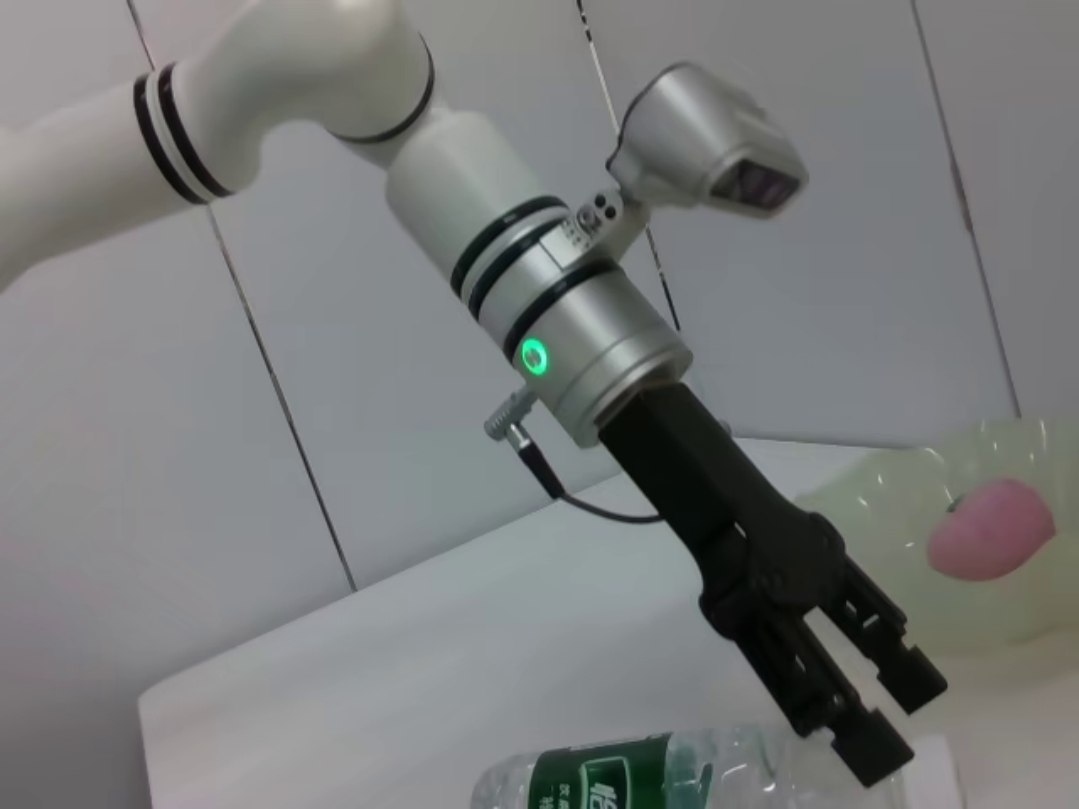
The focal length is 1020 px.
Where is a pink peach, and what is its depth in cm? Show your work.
Position in the image: (997, 526)
Edges: (939, 571), (1039, 496)
Size in the image = sqrt((1039 - 939)^2 + (571 - 496)^2) = 125 px
True size: about 6.3 cm
Distance = focal length * true size / size in the image = 1020 * 6.3 / 125 = 51.4 cm
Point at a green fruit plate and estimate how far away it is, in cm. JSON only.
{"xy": [877, 499], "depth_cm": 63.2}
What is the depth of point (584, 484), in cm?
102.9
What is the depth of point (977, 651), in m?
0.487
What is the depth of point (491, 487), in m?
0.997
